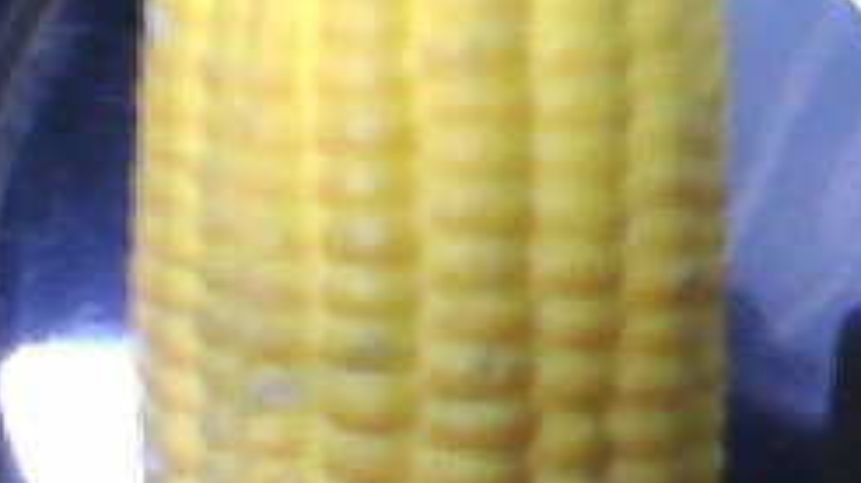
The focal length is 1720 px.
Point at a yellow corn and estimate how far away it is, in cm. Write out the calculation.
Location: (432, 180)
Edges: (145, 76), (719, 76)
Span in the image = 719 - 145 = 574 px
True span ~ 3.7 cm
Depth = focal length * true span / span in the image = 1720 * 3.7 / 574 = 11.1 cm
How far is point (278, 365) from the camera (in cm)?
10.7
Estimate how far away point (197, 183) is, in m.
0.111
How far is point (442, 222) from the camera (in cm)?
10.3
